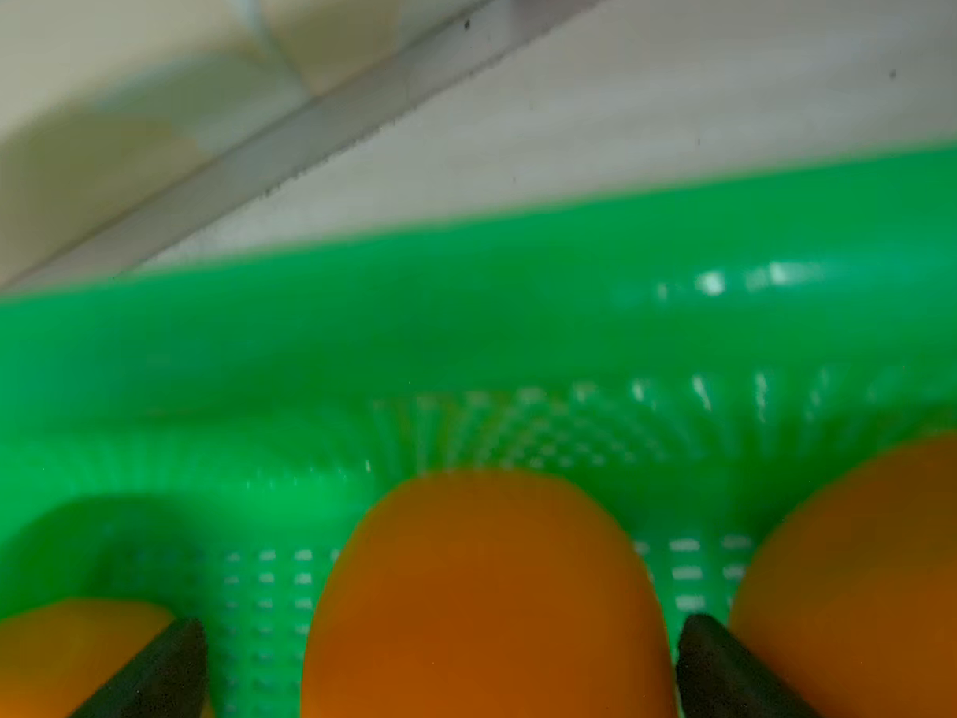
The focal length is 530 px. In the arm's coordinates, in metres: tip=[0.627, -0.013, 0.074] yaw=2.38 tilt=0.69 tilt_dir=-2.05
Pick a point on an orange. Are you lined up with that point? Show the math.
Orange: at (485, 673)
Spot straight below the gripper: (438, 651)
Gap right in the picture ≈ 0.010 m
Gap up in the picture ≈ 0.000 m
Picture right, in the arm's axes = (cos(yaw), sin(yaw)) = (cos(2.38), sin(2.38)) = (-0.724, 0.690)
Picture up, in the arm's axes = (-sin(yaw), cos(yaw)) = (-0.690, -0.724)
Move = gap right · picture right + gap up · picture up = 0.010 · (-0.724, 0.690) + 0.000 · (-0.690, -0.724) = (-0.007, 0.007) m
Target = tip + move = (0.627, -0.013) + (-0.007, 0.007) = (0.620, -0.006) m
Length of the move = √((-0.007)² + 0.007²) = 0.010 m
Lined up (within 0.02 m)? 0.010 < 0.02, so yes
